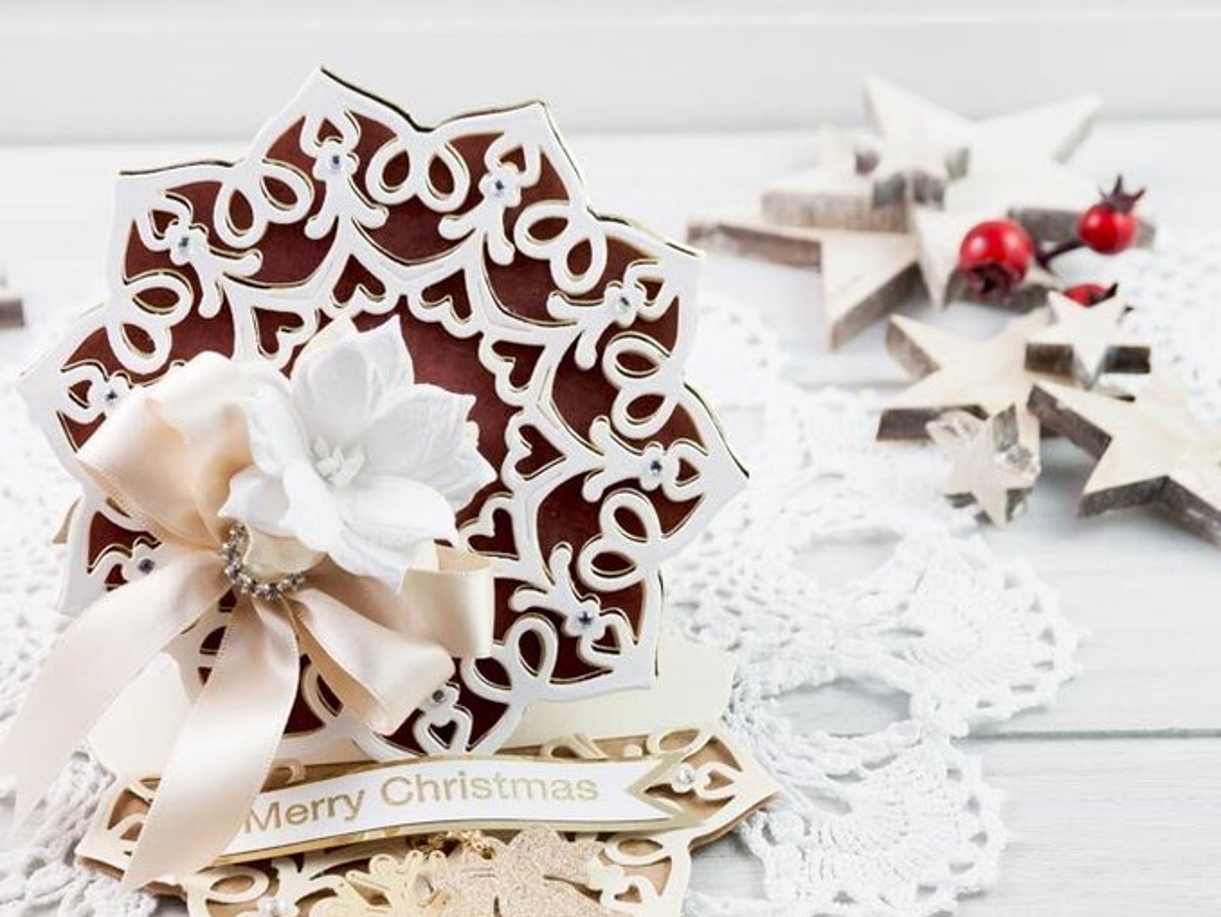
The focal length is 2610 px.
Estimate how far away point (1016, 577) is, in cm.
58.5
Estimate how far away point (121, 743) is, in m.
0.52
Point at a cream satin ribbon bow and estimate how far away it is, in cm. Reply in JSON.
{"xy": [260, 635], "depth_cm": 49.3}
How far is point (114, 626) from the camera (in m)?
0.49
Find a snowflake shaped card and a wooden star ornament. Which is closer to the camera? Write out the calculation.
Snowflake shaped card: at (377, 498), depth ≈ 47.4 cm
Wooden star ornament: at (921, 202), depth ≈ 73.1 cm
Comparison: 47.4 < 73.1
Closer: snowflake shaped card
